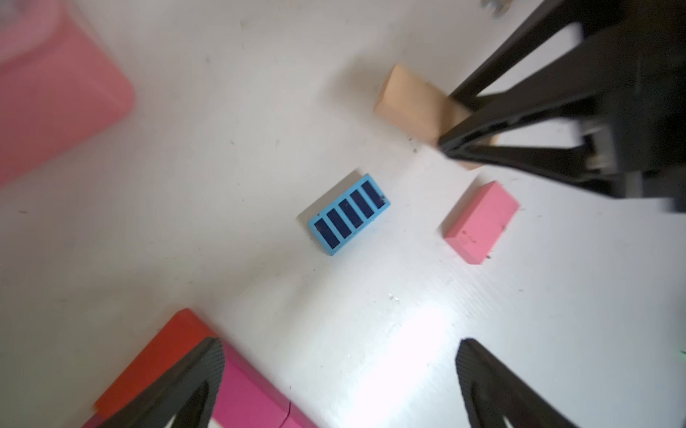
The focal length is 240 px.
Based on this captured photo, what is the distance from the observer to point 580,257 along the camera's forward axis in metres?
0.208

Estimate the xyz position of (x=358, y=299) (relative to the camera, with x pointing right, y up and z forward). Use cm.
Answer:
(1.1, -5.7, 17.3)

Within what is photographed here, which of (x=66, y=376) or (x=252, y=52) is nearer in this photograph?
(x=66, y=376)

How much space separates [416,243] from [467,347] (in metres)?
0.101

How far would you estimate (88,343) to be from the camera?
0.471 feet

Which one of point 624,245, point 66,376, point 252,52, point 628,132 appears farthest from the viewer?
point 624,245

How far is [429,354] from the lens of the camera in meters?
0.175

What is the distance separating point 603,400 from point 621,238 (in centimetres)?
12.8

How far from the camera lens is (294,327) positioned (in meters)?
0.163

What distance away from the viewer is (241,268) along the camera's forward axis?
0.536ft

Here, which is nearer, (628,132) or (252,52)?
(628,132)

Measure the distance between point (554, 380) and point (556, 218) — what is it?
0.121m

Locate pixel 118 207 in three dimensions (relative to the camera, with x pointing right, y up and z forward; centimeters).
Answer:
(-14.7, 0.4, 15.7)

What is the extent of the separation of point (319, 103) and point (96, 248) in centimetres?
17.5

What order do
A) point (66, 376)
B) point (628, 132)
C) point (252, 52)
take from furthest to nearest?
point (252, 52), point (66, 376), point (628, 132)

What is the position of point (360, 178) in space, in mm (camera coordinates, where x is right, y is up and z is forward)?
(14, 26, 187)

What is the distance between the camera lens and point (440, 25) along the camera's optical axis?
0.727 feet

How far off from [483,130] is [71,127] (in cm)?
24.0

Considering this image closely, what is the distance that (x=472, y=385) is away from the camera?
85mm

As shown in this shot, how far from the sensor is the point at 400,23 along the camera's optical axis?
215 mm

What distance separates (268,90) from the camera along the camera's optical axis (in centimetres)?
18.5

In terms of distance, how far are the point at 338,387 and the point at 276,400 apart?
0.041 m
